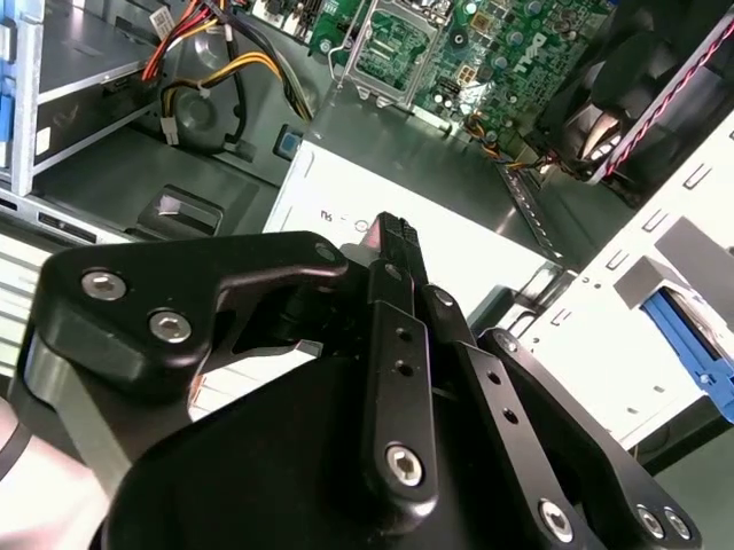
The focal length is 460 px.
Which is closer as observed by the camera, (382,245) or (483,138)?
(382,245)

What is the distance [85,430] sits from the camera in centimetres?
6.9

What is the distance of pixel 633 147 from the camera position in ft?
0.592

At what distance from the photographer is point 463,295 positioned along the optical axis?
233mm

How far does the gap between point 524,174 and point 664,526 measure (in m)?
0.287

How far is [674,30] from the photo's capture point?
0.197 metres

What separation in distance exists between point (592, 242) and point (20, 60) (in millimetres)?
265

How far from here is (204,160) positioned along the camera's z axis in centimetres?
34.7

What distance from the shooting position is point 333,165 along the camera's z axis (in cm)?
19.9

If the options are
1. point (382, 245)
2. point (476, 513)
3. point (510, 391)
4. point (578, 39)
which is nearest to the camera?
point (476, 513)

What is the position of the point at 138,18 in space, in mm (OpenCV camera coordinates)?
(-151, -169, 297)

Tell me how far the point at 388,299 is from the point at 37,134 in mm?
195

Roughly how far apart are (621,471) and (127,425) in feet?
0.289

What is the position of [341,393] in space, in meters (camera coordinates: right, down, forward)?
(-0.004, 0.022, 0.083)

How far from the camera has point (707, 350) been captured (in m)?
0.311

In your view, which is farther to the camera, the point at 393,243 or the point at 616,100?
the point at 616,100

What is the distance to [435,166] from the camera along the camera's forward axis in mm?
251

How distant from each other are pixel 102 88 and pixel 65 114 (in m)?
0.033

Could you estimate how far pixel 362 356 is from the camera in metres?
0.089

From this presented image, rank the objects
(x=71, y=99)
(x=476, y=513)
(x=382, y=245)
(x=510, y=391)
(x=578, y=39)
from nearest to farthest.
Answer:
(x=476, y=513) < (x=510, y=391) < (x=382, y=245) < (x=71, y=99) < (x=578, y=39)

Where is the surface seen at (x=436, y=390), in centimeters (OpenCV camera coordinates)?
(1.5, 2.5, 9.6)

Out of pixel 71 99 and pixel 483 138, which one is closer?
pixel 71 99
